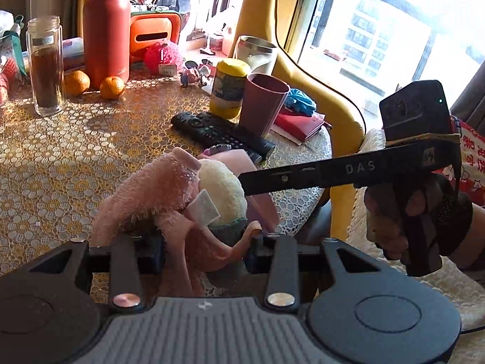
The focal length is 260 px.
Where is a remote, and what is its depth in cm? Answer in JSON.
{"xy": [207, 129], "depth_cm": 43.7}
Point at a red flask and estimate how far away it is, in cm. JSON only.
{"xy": [106, 15], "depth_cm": 42.4}
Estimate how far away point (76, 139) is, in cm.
38.8
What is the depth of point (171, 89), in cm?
57.2
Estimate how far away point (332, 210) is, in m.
0.813
